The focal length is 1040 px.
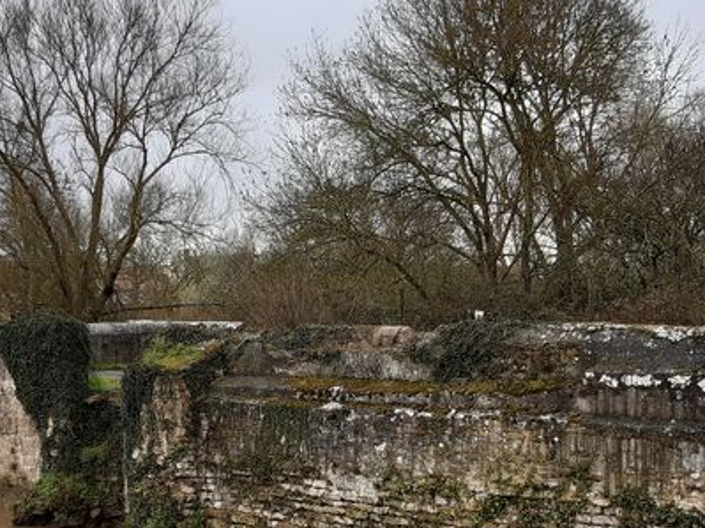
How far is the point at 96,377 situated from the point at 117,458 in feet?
4.63

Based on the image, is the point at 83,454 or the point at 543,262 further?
the point at 543,262

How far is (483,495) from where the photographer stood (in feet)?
28.4

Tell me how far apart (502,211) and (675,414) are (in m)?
7.85

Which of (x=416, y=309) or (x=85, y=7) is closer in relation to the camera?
(x=416, y=309)

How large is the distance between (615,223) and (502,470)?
20.2 feet

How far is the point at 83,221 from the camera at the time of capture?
22892mm

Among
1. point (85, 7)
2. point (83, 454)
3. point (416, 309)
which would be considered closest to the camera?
point (83, 454)

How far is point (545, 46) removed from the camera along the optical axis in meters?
15.0

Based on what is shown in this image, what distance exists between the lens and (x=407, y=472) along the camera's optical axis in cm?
913

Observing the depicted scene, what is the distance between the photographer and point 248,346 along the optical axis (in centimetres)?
1079

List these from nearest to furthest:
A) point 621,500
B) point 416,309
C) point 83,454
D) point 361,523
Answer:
point 621,500
point 361,523
point 83,454
point 416,309

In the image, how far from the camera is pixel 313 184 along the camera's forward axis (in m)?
15.6

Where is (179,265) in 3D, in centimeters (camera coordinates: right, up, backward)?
(-404, -6, -2419)

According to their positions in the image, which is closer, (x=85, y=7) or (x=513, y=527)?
(x=513, y=527)

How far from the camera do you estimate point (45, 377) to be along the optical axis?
42.4 feet

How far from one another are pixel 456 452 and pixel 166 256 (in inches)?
651

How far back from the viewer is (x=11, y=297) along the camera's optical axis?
874 inches

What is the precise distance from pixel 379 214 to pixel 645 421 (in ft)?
25.4

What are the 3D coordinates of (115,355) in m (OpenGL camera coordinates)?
(-3.37, -1.31, -14.65)

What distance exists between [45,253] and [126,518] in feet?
37.6

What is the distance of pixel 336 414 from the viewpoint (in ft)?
31.8

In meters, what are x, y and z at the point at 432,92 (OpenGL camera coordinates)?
(1.15, 2.47, -15.39)
